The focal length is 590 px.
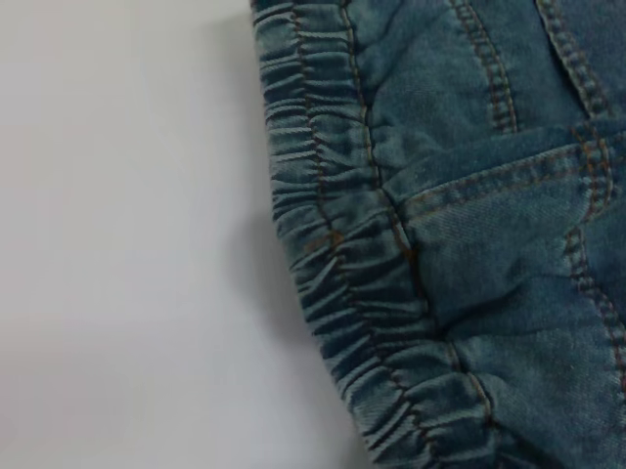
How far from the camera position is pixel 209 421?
0.221 m

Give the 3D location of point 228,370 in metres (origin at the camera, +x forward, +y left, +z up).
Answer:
(0.228, 0.030, -0.051)

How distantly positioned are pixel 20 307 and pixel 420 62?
0.199 meters

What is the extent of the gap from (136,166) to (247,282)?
7.4 cm

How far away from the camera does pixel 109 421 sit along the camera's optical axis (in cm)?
22.2

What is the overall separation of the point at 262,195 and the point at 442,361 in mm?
100

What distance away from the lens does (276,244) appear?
24.6 centimetres

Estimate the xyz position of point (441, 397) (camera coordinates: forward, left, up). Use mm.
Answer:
(217, -49, -58)

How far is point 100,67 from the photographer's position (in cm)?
28.1

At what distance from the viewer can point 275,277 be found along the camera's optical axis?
241mm

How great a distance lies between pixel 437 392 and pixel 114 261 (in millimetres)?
137

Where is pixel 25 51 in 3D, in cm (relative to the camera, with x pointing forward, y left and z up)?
(28.6, 13.3, 8.9)

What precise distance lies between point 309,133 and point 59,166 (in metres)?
0.110

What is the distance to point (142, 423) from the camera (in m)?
0.221

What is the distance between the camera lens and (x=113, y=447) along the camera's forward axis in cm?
21.8

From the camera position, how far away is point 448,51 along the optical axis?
273 millimetres

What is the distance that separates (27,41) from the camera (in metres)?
0.288

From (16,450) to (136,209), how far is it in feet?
0.335
